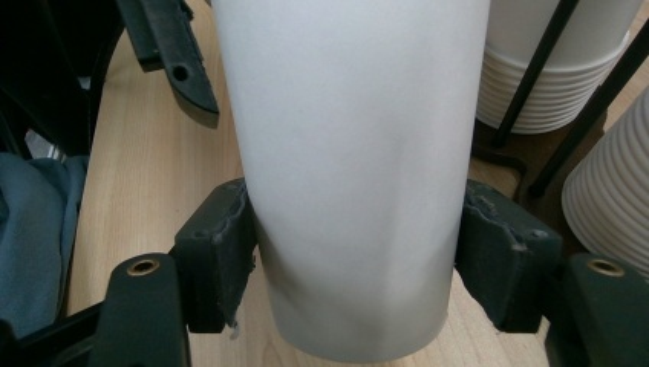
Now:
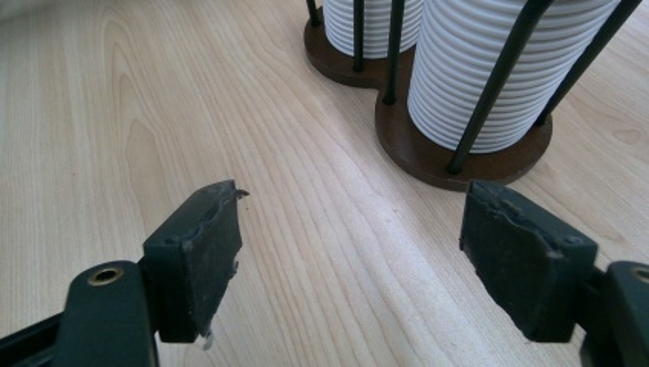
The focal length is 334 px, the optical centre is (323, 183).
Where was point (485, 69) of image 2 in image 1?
out of view
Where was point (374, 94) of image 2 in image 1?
[512, 174]
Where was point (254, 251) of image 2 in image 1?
hidden
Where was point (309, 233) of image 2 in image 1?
hidden
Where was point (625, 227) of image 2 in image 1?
out of view
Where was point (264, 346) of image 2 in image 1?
out of view
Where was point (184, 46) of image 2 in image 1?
hidden
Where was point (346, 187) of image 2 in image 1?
hidden
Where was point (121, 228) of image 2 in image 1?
hidden
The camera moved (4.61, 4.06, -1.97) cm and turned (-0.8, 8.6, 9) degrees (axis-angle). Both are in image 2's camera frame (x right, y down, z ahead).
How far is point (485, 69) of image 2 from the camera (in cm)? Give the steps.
Same point in image 1: out of view, so can't triangulate
Estimated depth ≈ 14.5 cm
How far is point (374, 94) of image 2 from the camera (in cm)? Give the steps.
Same point in image 1: (512, 174)
Lens distortion: small
With the camera's turn undone = (512, 174) rotated by (0.8, -8.6, -9) degrees = (447, 146)
Shift in x = 447 - 374 = 73 px
Pixels from centre = 447 - 323 = 124 px
Depth = (focal length · move right - pixels from centre · move ahead) / shift = (334 · 4.61 - 124 · (-1.97)) / 73 = (1539.74 - (-244.28)) / 73 = 1784.02 / 73 = 24.4 cm
